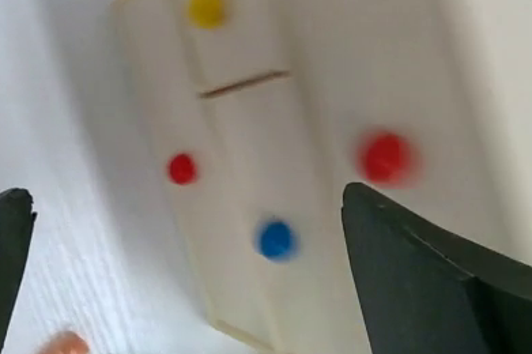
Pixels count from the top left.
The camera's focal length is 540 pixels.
Query: Suppose the frame gets spun around a half turn. Would the yellow knob seen at column 207, row 14 then be to the right or left of the red knob seen at column 388, row 158?
Result: right
Query: If you index the photo as a matrix with rows counted from the top, does the yellow knob seen at column 207, row 14 sit in an earlier row than the red knob seen at column 388, row 158?
Result: yes
Query: Moving sideways, through which edge could the red knob seen at column 388, row 158 leave the frame only after the longer trip: right or left?
Result: left
